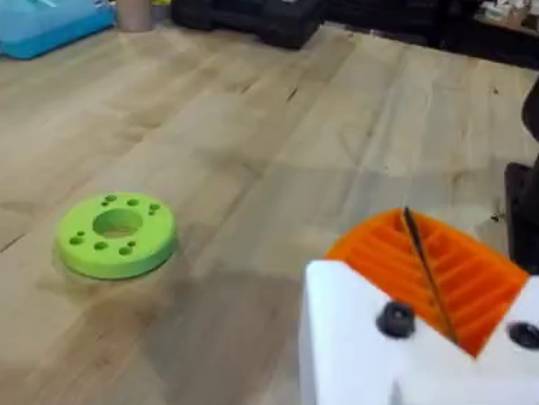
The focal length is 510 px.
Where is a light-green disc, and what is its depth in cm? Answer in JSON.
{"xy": [116, 240], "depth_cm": 38.6}
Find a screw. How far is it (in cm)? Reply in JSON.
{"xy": [393, 330], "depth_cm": 11.2}
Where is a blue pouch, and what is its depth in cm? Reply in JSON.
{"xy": [37, 9], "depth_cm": 68.7}
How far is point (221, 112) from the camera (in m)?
0.628
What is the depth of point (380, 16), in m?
1.653
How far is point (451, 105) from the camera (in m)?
0.728
